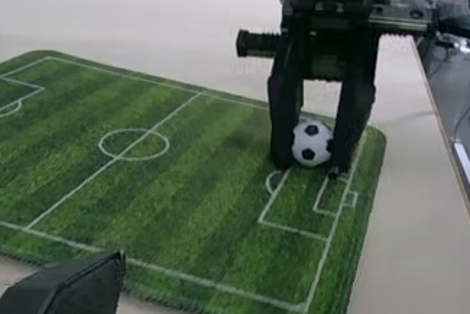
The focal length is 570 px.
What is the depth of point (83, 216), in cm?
23.7
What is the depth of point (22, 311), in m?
0.07
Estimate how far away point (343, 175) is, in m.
0.31
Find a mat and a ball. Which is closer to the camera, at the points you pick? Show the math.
Mat: pixel (32, 165), depth ≈ 26.5 cm
Ball: pixel (313, 145), depth ≈ 30.8 cm
Comparison: 26.5 < 30.8
Closer: mat
